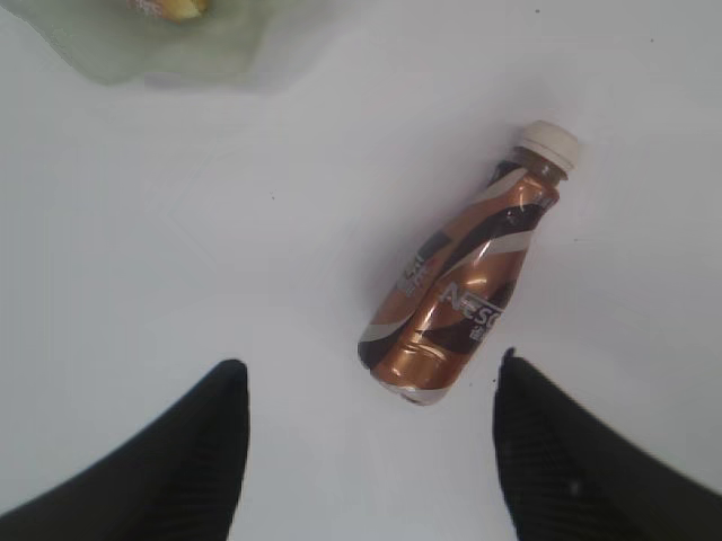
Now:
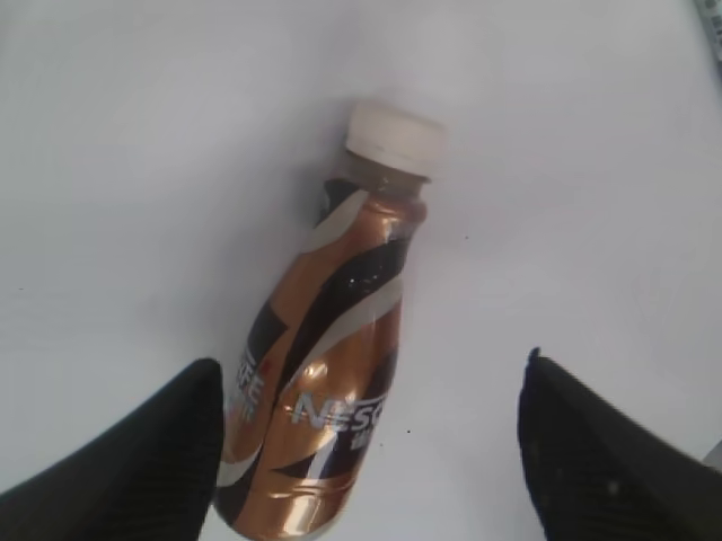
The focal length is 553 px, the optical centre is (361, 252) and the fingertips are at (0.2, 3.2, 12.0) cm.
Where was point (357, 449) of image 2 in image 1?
[472, 339]
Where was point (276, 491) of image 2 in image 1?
[415, 347]
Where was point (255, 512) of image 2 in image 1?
[395, 360]
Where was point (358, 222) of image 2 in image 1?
[515, 188]
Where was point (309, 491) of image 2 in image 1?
[435, 354]
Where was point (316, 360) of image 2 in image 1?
[466, 264]
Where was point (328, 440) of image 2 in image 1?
[458, 321]
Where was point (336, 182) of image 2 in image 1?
[506, 162]
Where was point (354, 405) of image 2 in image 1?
[481, 303]
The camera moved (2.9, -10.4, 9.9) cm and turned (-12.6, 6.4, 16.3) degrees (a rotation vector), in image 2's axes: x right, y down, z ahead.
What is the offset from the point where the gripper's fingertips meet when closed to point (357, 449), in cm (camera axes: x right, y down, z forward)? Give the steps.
Match in image 1: (472, 339)
Lens distortion: small
Without the rotation = (472, 339) rotated by (12.6, -6.4, -16.3) degrees = (411, 192)
Shift in y = 192 - 449 = -257 px
Pixels from centre = 192 - 252 = -60 px
Depth = (focal length × move down - pixels from centre × move ahead) / shift = (553 × (-10.4) - (-60) × 9.9) / (-257) = (-5751.2 - (-594)) / (-257) = -5157.2 / (-257) = 20.1 cm
Right of the camera = (x - centre x) × depth / focal length = (357 - 361) × 20.1 / 553 = -0.1 cm
Down from the camera = (y - centre y) × depth / focal length = (449 - 252) × 20.1 / 553 = 7.2 cm
Offset = (right, down, depth) - fingertips = (-0.1, 7.2, 20.1) - (0.2, 3.2, 12.0) = (-0.3, 4.0, 8.1) cm
Between the fingers? no
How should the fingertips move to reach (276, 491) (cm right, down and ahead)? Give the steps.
Match in image 1: (415, 347)
Lens distortion: small
Without the rotation = (415, 347) rotated by (12.6, -6.4, -16.3) degrees = (360, 216)
Shift in y = 216 - 491 = -275 px
Pixels from centre = 216 - 252 = -36 px
Depth = (focal length × move down - pixels from centre × move ahead) / shift = (553 × (-10.4) - (-36) × 9.9) / (-275) = (-5751.2 - (-356.4)) / (-275) = -5394.8 / (-275) = 19.6 cm
Right of the camera = (x - centre x) × depth / focal length = (276 - 361) × 19.6 / 553 = -3.0 cm
Down from the camera = (y - centre y) × depth / focal length = (491 - 252) × 19.6 / 553 = 8.5 cm
Offset = (right, down, depth) - fingertips = (-3.0, 8.5, 19.6) - (0.2, 3.2, 12.0) = (-3.2, 5.3, 7.6) cm
Between the fingers? no
